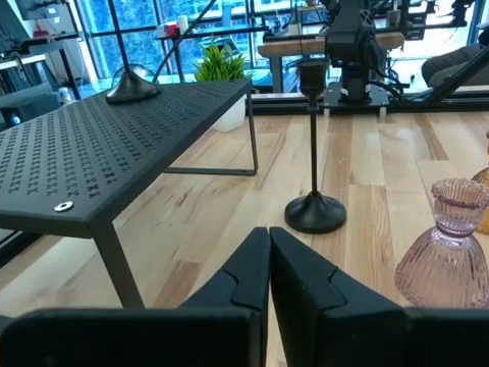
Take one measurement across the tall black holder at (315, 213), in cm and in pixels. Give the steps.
Physical size ≈ 17.7 cm
Edge pixels: (315, 59), (315, 232)
Apparent size = 232 - 59 = 173 px
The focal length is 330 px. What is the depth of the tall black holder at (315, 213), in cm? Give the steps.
Distance from the camera = focal length · physical size / apparent size = 330 · 17.7 / 173 = 33.8 cm
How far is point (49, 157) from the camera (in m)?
0.259
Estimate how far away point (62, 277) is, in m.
0.343
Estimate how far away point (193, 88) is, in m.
0.428
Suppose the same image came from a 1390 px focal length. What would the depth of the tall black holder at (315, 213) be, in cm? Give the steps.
Distance from the camera = focal length · physical size / apparent size = 1390 · 17.7 / 173 = 142.2 cm
